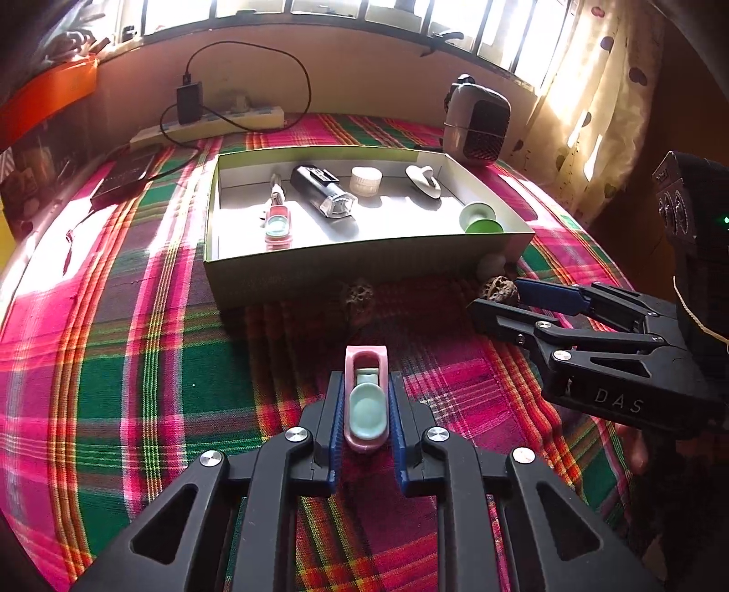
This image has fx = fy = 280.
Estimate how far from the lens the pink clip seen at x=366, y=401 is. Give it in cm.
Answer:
10.1 centimetres
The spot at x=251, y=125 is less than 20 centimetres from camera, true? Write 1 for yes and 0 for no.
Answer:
0
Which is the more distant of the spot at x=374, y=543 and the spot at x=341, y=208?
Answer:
the spot at x=341, y=208
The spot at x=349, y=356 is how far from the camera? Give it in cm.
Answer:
11.6 centimetres
